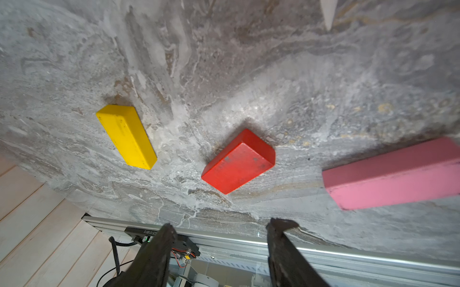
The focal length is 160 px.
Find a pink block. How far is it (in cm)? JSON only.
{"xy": [393, 174], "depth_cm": 8.8}
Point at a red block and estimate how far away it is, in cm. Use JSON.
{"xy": [238, 161], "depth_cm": 11.5}
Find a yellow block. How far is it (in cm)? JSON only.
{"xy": [126, 136], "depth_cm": 13.3}
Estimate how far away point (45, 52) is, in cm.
12.0
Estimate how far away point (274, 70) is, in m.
0.085
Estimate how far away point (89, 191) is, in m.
0.298
